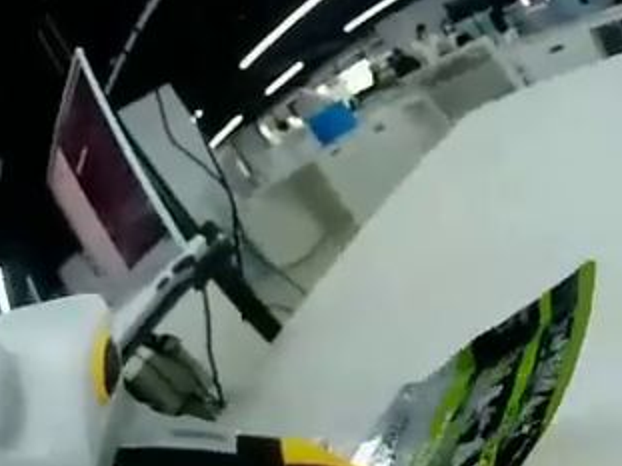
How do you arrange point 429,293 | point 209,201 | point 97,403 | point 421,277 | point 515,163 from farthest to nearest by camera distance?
point 209,201, point 515,163, point 421,277, point 429,293, point 97,403

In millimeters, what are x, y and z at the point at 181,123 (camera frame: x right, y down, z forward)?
(-1480, -1241, 4484)

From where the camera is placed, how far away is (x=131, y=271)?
536 mm

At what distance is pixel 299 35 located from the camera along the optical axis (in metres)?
5.092

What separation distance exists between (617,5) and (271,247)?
324.5 cm

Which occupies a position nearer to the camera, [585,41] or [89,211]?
[89,211]

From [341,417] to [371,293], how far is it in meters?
0.153

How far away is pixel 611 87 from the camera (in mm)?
496

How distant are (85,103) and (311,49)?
206.78 inches

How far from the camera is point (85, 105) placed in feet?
1.311

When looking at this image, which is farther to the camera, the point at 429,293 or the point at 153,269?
the point at 153,269

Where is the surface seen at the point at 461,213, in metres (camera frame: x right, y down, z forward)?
(0.150, -0.023, 0.412)

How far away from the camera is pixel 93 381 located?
134 millimetres

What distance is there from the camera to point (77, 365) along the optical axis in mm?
127

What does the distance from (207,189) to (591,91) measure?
157.52 inches

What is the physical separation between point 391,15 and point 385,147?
3.472m

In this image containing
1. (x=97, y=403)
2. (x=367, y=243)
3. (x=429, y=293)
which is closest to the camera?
(x=97, y=403)

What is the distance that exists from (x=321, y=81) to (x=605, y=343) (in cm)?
547.1

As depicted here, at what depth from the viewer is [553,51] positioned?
1731 millimetres

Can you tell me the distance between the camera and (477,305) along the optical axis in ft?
0.842

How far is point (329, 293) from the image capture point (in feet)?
1.503

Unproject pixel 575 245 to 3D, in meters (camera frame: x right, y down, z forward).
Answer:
(0.170, 0.003, 0.238)
